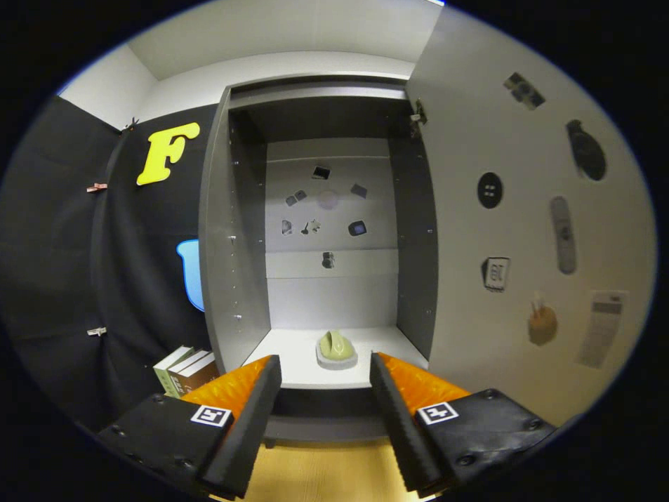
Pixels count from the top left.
> Where in the image do you see the open cabinet, and how far from the camera (in millimeters)? Write can't see it for anything that's not in the picture.
<330, 230>, 614 millimetres
